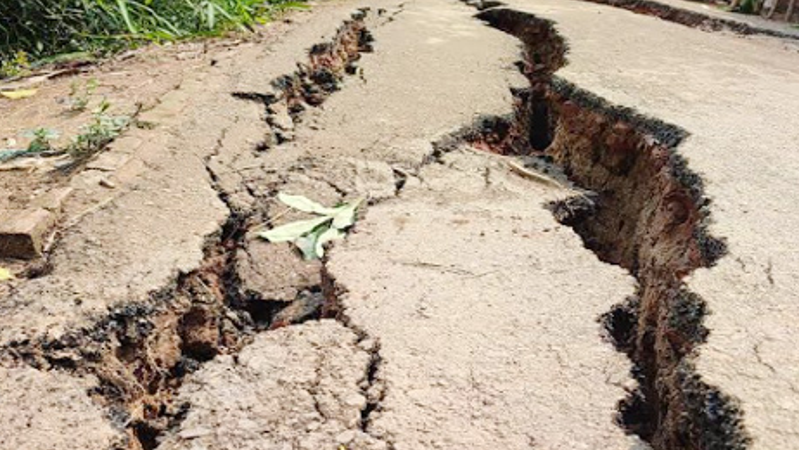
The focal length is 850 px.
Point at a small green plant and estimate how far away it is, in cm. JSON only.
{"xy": [313, 227], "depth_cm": 201.7}
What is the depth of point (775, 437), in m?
1.189
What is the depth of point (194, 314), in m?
1.763
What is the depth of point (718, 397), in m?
1.273
